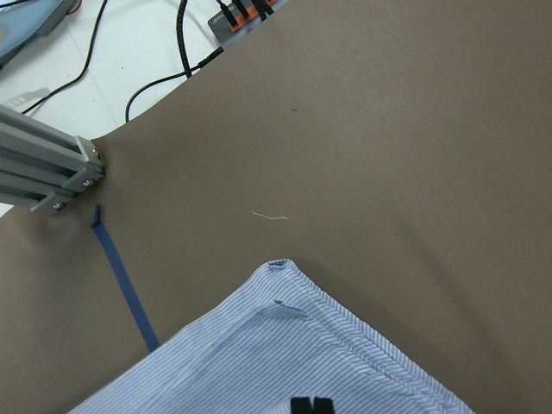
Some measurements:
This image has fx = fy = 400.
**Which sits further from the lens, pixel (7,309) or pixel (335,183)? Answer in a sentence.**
Of pixel (335,183) and pixel (7,309), the more distant from the viewpoint is pixel (7,309).

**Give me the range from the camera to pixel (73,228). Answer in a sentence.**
The camera's distance to pixel (73,228) comes out to 336 millimetres.

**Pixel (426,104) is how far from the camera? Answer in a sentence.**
From where the picture was taken, pixel (426,104) is about 278 millimetres away.

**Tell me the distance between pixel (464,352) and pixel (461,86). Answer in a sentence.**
The distance separating pixel (464,352) and pixel (461,86) is roughly 175 millimetres.

